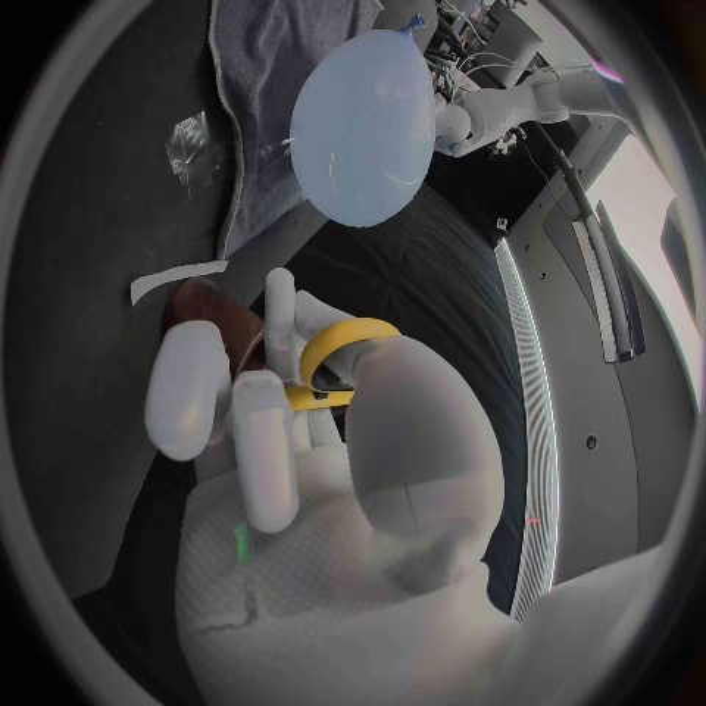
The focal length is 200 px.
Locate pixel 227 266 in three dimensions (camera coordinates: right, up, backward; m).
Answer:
(-0.163, 0.093, -0.230)

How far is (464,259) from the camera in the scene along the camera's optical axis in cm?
161.4

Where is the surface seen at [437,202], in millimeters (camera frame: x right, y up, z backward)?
(1082, 1453, -1990)

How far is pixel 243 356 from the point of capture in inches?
6.29

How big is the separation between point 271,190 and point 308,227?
197 mm

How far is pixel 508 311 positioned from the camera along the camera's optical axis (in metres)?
1.664

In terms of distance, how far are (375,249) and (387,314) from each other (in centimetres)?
37.0

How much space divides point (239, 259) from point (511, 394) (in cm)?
170.9

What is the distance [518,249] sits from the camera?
178.3cm

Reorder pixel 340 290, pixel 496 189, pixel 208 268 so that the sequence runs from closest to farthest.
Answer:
pixel 208 268 → pixel 340 290 → pixel 496 189

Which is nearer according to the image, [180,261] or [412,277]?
[180,261]

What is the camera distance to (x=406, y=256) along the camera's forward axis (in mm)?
1203

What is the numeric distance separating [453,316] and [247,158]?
1.309 meters

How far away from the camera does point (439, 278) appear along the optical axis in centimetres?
127.7

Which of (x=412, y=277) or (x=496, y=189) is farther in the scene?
(x=496, y=189)

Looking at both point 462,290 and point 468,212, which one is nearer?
point 462,290

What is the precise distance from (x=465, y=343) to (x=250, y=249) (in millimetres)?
1267

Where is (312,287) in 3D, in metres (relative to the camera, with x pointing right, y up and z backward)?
(-0.151, 0.221, -0.820)

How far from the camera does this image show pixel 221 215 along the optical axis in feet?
0.569

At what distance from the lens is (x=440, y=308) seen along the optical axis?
3.796ft

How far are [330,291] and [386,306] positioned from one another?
0.288 meters

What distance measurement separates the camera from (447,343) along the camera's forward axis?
1066mm

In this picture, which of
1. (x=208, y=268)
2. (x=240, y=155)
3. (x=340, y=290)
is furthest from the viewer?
(x=340, y=290)
